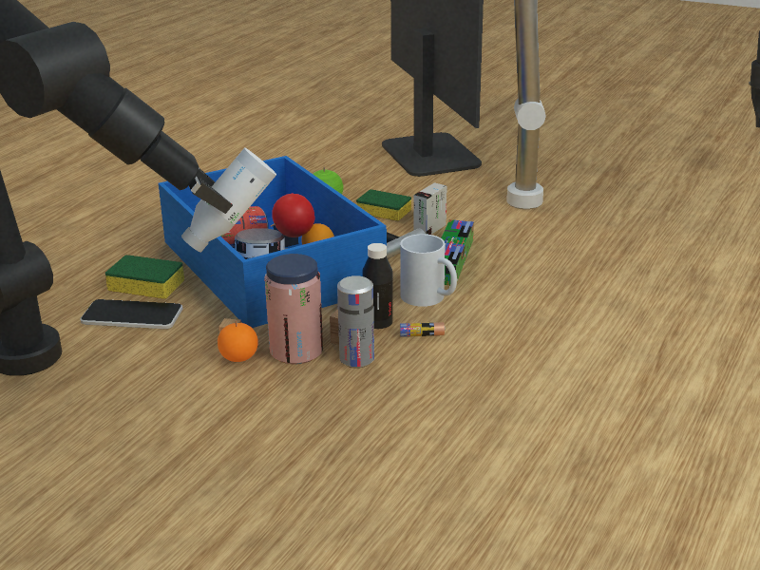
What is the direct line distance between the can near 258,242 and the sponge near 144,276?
0.7 ft or so.
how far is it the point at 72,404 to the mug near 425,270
Looks like 1.9 ft.
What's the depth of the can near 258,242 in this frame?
Approximately 6.0 ft.
